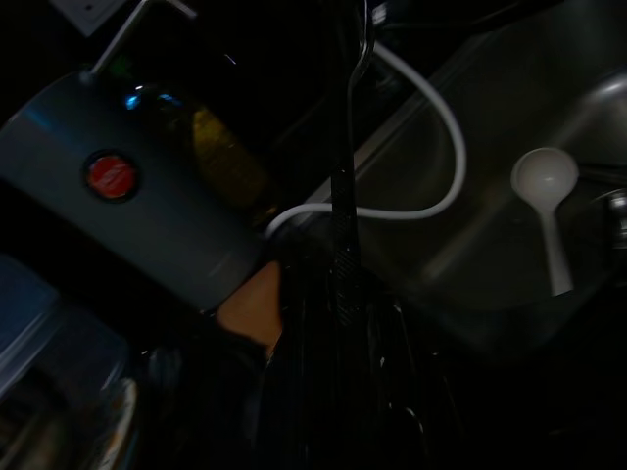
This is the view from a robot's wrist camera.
1. what is distance of the handle seen at (342,225) to the camera
Answer in mm. Answer in JSON.
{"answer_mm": 103}
2. Depth check: which is nearer the camera, pixel (459,157) or pixel (123,190)? Answer in JSON.
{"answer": "pixel (123,190)"}
3. Any idea how far the handle seen at (342,225) is from the white spoon seen at (547,186) in mm? Answer in JSON.
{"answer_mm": 524}
